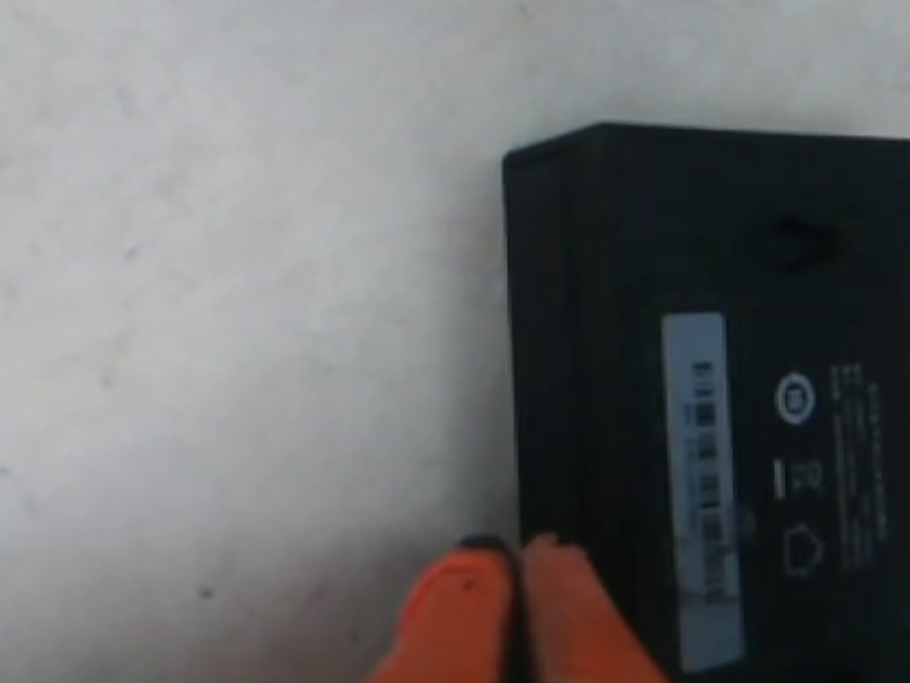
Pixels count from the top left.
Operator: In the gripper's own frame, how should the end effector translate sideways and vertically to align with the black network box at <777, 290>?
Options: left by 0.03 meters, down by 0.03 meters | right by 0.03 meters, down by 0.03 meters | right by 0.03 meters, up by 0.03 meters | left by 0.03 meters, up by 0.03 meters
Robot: right by 0.03 meters, up by 0.03 meters
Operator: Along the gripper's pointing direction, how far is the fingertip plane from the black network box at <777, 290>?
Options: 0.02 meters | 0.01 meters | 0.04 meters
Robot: 0.02 meters
